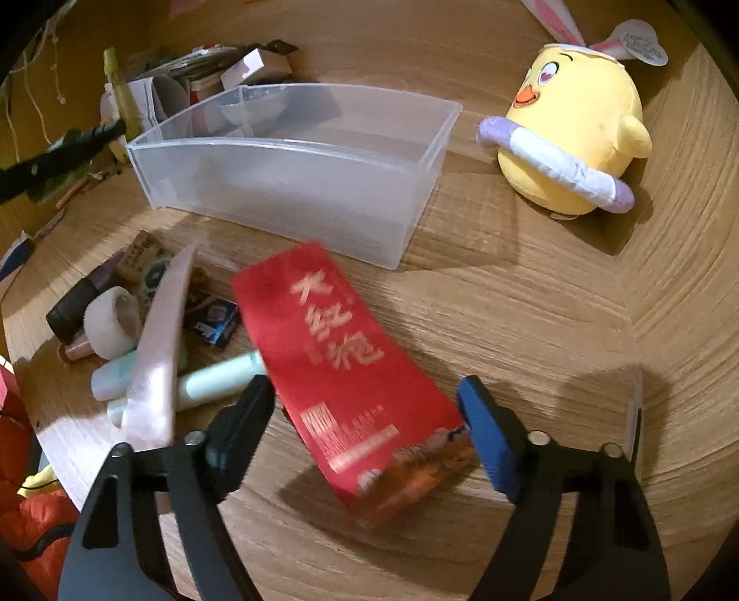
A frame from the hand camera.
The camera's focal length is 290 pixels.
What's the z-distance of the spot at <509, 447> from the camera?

6.5 cm

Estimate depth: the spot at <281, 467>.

10.7 cm

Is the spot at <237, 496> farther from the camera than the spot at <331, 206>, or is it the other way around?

The spot at <331, 206>

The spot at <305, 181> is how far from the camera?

14.5 cm

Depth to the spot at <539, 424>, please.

11.8 cm

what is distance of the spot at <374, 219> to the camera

15.0 cm

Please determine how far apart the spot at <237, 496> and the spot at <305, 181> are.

16.2 cm

